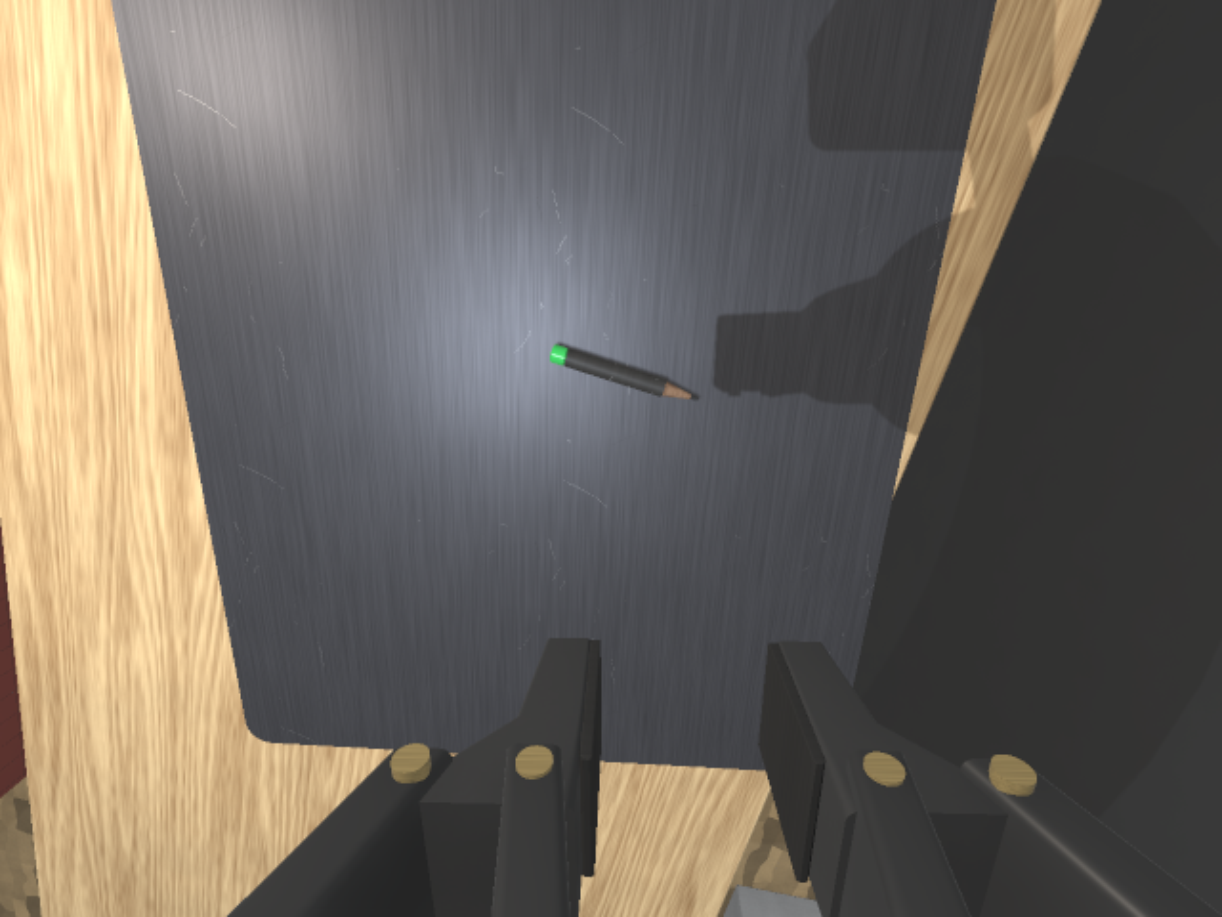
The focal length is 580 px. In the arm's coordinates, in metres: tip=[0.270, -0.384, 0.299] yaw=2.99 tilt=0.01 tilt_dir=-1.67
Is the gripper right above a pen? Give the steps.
Pen: pixel (615, 373)
Spot straight below the gripper: (643, 398)
Gap right in the image: about -0.017 m
Gap up in the image: about 0.016 m
Image right, in the arm's axes = (cos(yaw), sin(yaw)) = (cos(2.99), sin(2.99)) = (-0.989, 0.151)
Image up, in the arm's axes = (-sin(yaw), cos(yaw)) = (-0.151, -0.989)
Move = gap right * image right + gap up * image up = -0.017 * (-0.989, 0.151) + 0.016 * (-0.151, -0.989) = (0.014, -0.018) m
New position = tip + move = (0.270, -0.384) + (0.014, -0.018) = (0.284, -0.402) m
Length of the move = sqrt(0.014^2 + (-0.018)^2) = 0.023 m
Lined up (within 0.02 m)? 0.023 >= 0.02, so no
